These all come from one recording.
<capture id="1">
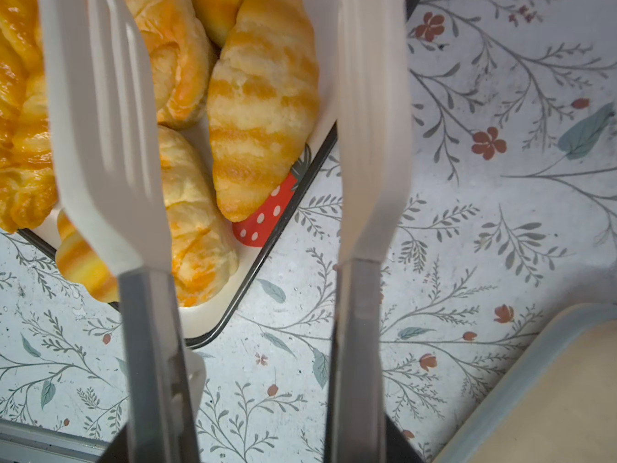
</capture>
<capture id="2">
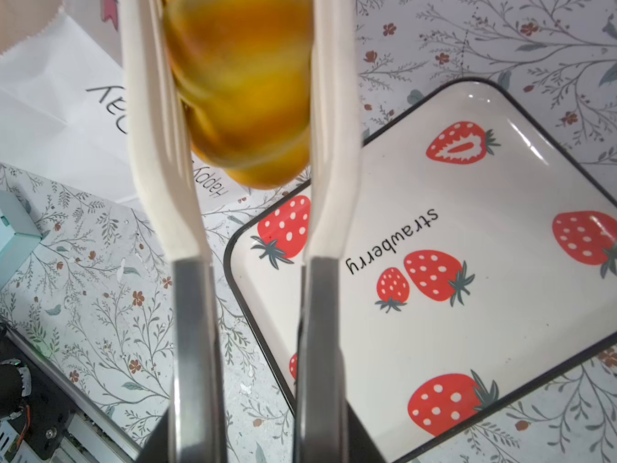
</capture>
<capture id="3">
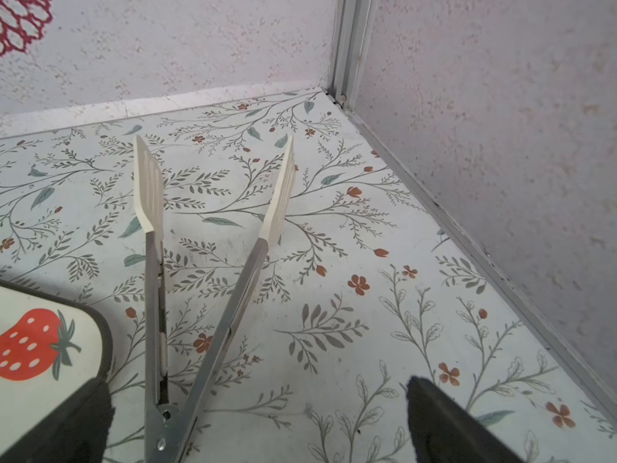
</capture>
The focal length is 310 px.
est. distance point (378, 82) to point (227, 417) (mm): 441
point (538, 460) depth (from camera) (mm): 199
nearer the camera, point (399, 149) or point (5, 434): point (5, 434)
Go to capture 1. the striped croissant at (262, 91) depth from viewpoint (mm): 163
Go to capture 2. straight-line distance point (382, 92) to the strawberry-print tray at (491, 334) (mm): 269
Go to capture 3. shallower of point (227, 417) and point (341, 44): point (227, 417)
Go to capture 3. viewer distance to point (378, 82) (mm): 462
